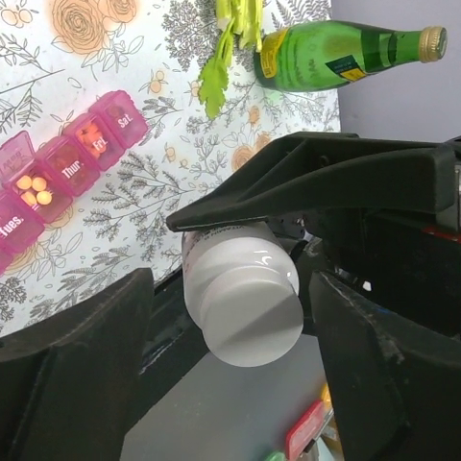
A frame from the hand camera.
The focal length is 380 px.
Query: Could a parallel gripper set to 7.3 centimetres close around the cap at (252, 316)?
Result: Yes.
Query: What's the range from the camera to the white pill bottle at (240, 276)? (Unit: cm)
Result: 13.8 centimetres.
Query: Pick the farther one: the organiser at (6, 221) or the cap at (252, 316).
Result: The organiser.
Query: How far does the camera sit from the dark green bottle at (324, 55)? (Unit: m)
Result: 0.362 metres.
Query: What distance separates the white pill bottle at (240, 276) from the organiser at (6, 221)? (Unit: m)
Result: 0.188 metres.
